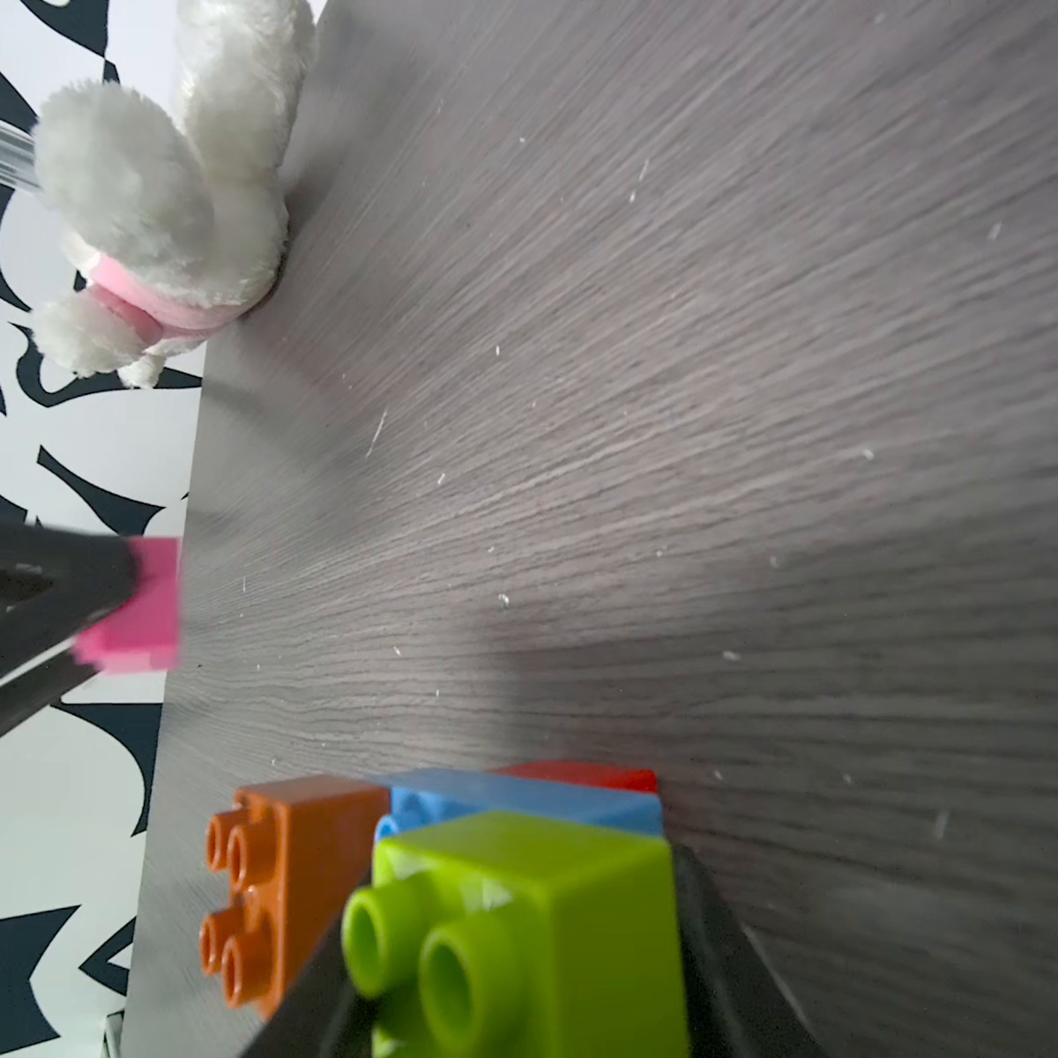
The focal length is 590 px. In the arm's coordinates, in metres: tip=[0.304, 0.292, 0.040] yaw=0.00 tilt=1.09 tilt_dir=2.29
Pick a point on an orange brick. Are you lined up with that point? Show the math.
Orange brick: pixel (290, 880)
Where the gripper would land if lowered vertically: (661, 850)
Offset right in the picture ~ -0.023 m
Offset up in the picture ~ 0.000 m
Picture right, in the arm's axes = (cos(yaw), sin(yaw)) = (cos(0.00), sin(0.00)) = (1.000, 0.000)
Picture up, in the arm's axes = (-sin(yaw), cos(yaw)) = (0.000, 1.000)
Move = offset right * picture right + offset up * picture up = -0.023 * (1.000, 0.000) + 0.000 * (0.000, 1.000) = (-0.023, 0.000) m
Goal = tip + move = (0.304, 0.292) + (-0.023, 0.000) = (0.281, 0.292) m
Distance to move = sqrt((-0.023)**2 + 0.000**2) = 0.023 m
Lined up (within 0.02 m)? 0.023 >= 0.02, so no
